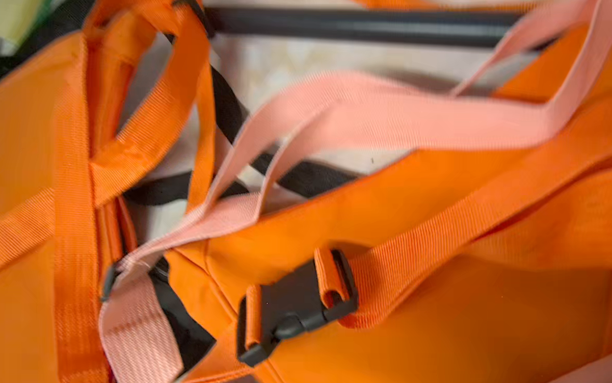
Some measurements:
the surface at [441, 141] distance from lens: 17.9 centimeters.
measured depth of the black buckle near [298, 307]: 16.9 centimeters.
the surface at [283, 321] to the surface at [29, 250] dist: 21.8 centimeters.
the surface at [249, 89] rearward offset from the surface at [511, 190]: 13.6 centimeters.
d(the surface at [511, 190], the black buckle near [298, 307]): 11.5 centimeters.
the surface at [29, 250] distance from lens: 28.2 centimeters.
closer to camera (the surface at [420, 79] vs the surface at [283, 321]): The surface at [283, 321].
